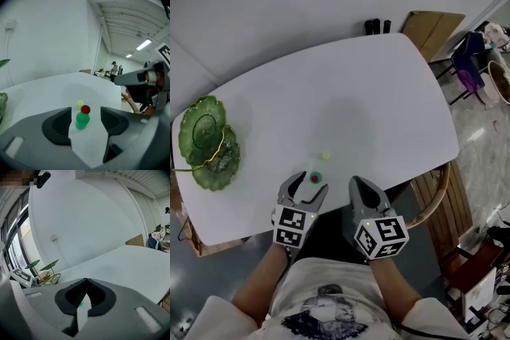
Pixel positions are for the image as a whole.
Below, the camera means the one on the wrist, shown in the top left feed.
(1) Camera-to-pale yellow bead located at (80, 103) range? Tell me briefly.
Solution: 6.9 inches or so.
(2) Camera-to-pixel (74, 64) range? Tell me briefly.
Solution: 33.0 inches or so.
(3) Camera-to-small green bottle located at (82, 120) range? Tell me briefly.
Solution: 3.7 inches or so.
